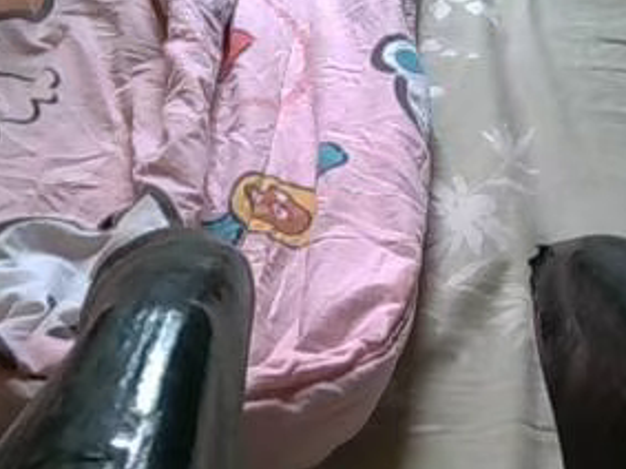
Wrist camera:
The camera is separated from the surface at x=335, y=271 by 21.3 inches.
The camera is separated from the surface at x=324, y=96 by 28.0 inches.
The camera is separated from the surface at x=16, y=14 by 33.6 inches.
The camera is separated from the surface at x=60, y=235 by 23.8 inches.
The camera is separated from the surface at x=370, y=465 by 19.1 inches.
